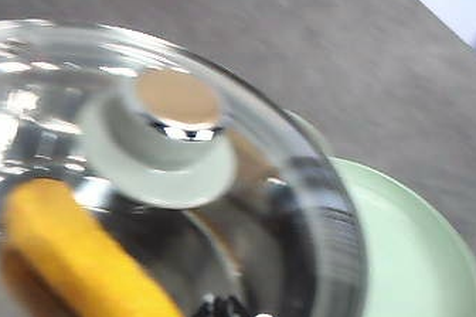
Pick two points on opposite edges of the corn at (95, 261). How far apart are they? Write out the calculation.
True size ≈ 3.8 cm
Edge pixels: (57, 297), (116, 242)
Size in the image = sqrt((116 - 57)^2 + (297 - 242)^2) = 81 px
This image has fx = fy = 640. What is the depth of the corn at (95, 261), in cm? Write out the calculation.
Distance from the camera = focal length * true size / size in the image = 640 * 3.8 / 81 = 30.0 cm
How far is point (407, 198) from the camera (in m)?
0.597
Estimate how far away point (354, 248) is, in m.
0.331
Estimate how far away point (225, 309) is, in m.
0.123
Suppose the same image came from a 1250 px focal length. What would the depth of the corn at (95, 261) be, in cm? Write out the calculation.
Distance from the camera = focal length * true size / size in the image = 1250 * 3.8 / 81 = 58.6 cm
